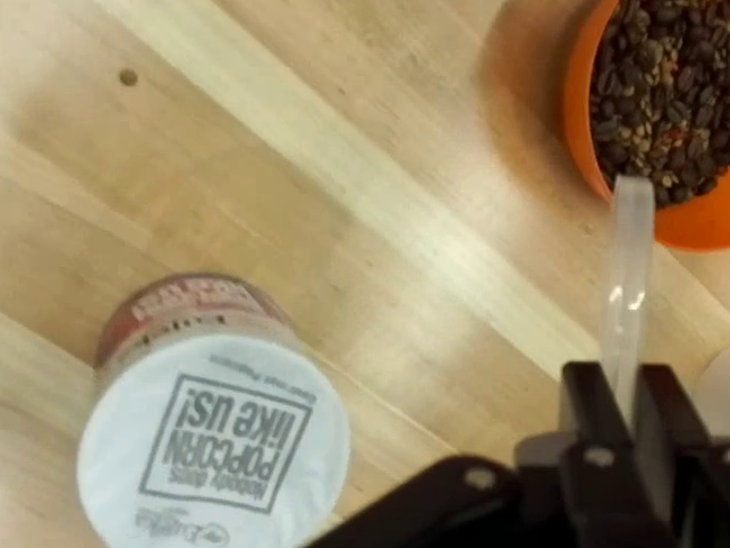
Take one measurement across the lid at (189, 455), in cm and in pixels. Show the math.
True size ≈ 7.5 cm
Endpoints: (78, 455), (349, 455)
Size in the image = 349 - 78 = 271 px
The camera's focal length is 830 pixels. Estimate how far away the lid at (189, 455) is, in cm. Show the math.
Depth = focal length · true size / size in the image = 830 · 7.5 / 271 = 23.0 cm
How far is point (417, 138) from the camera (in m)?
0.33
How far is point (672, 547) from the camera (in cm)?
9.8
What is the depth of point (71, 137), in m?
0.29
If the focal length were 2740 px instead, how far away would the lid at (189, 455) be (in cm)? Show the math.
Depth = focal length · true size / size in the image = 2740 · 7.5 / 271 = 75.8 cm
